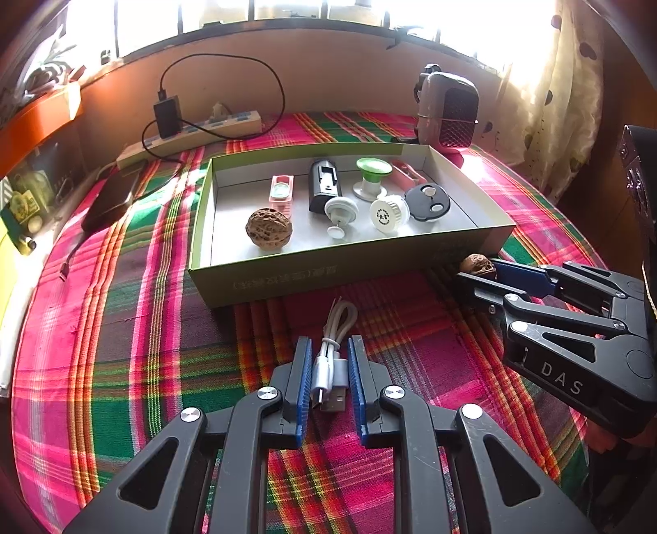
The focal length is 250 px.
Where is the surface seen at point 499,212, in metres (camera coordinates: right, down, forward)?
(0.151, -0.059, 0.181)

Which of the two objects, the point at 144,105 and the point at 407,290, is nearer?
the point at 407,290

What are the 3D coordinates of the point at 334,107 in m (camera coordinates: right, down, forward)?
(0.012, -0.367, 0.454)

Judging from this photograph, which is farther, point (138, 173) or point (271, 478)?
point (138, 173)

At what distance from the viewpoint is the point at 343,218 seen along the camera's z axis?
18.0 cm

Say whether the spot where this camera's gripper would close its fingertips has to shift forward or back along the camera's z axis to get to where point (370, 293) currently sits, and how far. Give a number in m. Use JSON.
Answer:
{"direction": "forward", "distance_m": 0.027}

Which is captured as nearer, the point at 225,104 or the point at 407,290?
the point at 407,290

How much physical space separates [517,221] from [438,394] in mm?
239

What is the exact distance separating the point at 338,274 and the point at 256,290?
4.9cm

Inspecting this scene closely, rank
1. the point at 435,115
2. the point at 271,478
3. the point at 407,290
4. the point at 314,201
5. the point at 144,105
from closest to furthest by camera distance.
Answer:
the point at 271,478
the point at 407,290
the point at 314,201
the point at 435,115
the point at 144,105

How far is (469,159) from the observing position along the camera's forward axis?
0.348m

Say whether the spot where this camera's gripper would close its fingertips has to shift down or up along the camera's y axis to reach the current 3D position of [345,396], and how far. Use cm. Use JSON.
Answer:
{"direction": "down", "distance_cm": 2.3}

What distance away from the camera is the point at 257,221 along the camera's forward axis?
6.08 inches

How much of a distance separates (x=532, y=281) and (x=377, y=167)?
0.155 metres

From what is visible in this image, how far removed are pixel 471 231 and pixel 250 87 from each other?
0.473 metres

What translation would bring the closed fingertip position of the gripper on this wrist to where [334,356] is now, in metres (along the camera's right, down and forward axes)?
(0.003, 0.002, -0.016)

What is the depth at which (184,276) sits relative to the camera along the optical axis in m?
0.158

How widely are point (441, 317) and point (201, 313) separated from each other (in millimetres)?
151

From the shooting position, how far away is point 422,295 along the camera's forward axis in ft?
0.524

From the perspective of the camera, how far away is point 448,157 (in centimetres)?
32.9

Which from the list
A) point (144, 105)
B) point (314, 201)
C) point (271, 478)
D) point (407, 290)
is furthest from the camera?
point (144, 105)

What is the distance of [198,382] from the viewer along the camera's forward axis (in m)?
0.115

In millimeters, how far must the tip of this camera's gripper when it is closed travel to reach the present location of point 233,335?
54

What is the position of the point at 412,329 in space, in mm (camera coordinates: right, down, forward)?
(50, 30, 143)

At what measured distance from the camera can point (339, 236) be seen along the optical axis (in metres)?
0.181

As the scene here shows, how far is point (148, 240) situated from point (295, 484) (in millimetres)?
215

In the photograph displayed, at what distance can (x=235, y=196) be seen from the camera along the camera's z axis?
0.706ft
